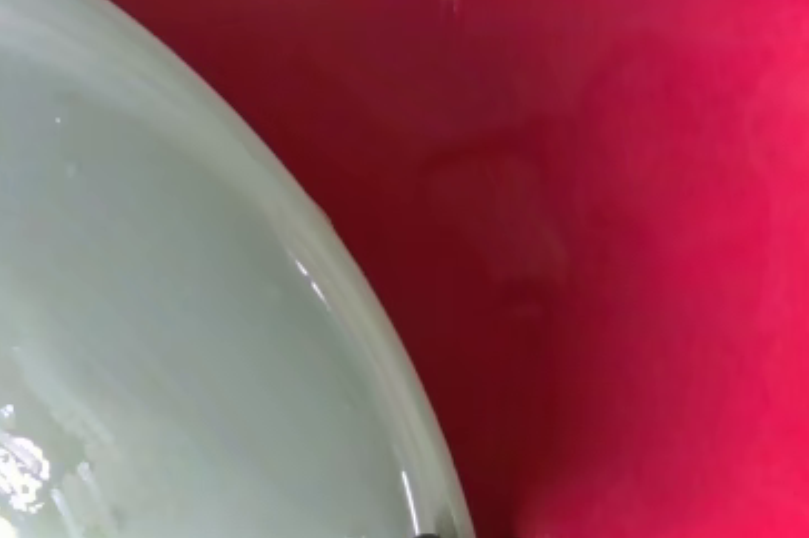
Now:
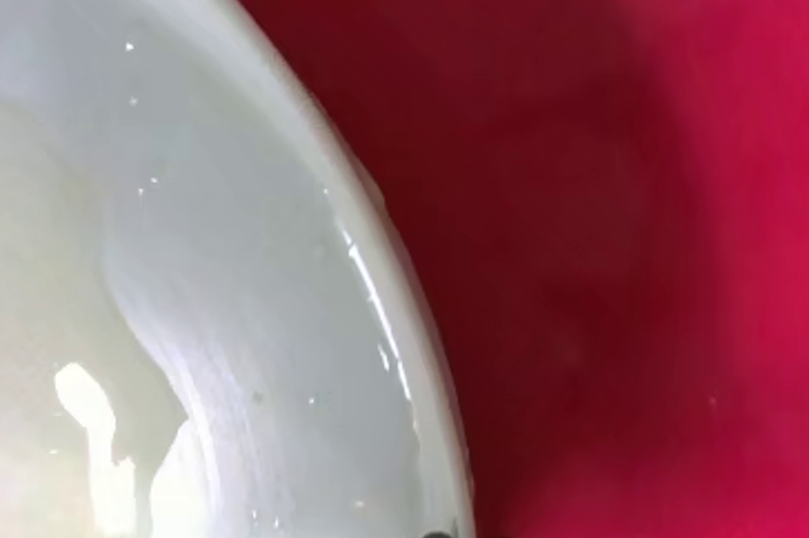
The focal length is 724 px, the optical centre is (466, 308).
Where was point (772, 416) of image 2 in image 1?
[615, 485]
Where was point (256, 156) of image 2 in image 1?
[135, 279]
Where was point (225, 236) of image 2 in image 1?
[111, 353]
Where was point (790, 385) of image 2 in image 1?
[626, 456]
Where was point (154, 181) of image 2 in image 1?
[40, 305]
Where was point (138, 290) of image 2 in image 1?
[31, 407]
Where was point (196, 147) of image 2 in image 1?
[78, 273]
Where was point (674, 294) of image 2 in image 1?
[519, 382]
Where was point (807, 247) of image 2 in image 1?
[626, 335]
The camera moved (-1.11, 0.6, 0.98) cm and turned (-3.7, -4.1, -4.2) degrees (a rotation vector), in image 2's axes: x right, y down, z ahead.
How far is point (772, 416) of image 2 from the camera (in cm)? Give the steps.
In image 1: (615, 485)
Lens distortion: small
Without the rotation = (615, 485) rotated by (3.7, 4.1, 4.2) degrees = (656, 451)
Shift in x = 656 - 772 = -116 px
Pixels from centre = 656 - 466 = 190 px
Depth = (focal length * move right - pixels from centre * move ahead) / shift = (724 * (-1.11) - 190 * 0.98) / (-116) = (-803.64 - 186.2) / (-116) = -989.84 / (-116) = 8.5 cm
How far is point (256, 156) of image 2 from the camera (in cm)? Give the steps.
In image 1: (135, 279)
Lens distortion: small
Without the rotation = (135, 279) rotated by (3.7, 4.1, 4.2) degrees = (199, 212)
Shift in x = 199 - 256 = -57 px
Pixels from centre = 199 - 466 = -267 px
Depth = (focal length * move right - pixels from centre * move ahead) / shift = (724 * (-1.11) - (-267) * 0.98) / (-57) = (-803.64 - (-261.66)) / (-57) = -541.98 / (-57) = 9.5 cm
